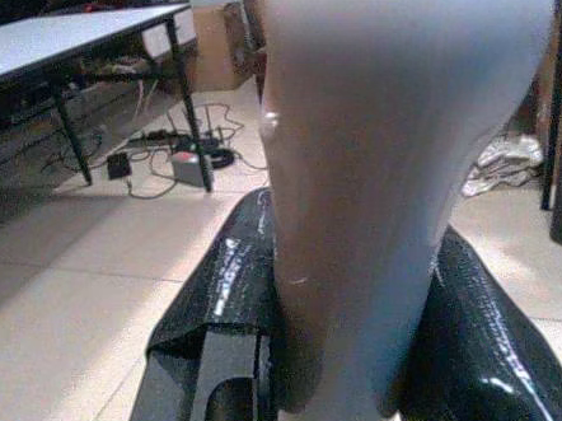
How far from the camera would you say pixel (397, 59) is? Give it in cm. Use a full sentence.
The distance between the camera and pixel (397, 59) comes out to 5.6 cm.
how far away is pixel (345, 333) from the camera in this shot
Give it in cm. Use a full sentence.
From where the picture was taken, pixel (345, 333) is about 6.3 cm away.
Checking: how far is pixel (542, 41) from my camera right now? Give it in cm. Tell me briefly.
Pixel (542, 41) appears at a camera distance of 6.2 cm.
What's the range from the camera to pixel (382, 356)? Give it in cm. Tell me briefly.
The camera is separated from pixel (382, 356) by 6.7 cm.
